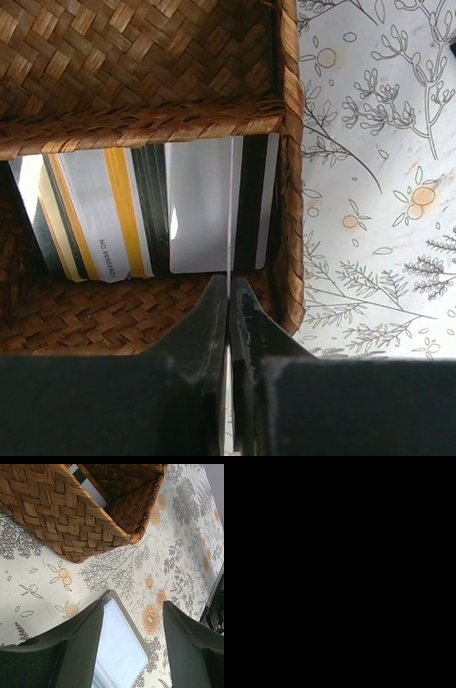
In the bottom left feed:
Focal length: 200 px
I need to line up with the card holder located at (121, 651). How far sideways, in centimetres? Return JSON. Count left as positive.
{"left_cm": 1.3}
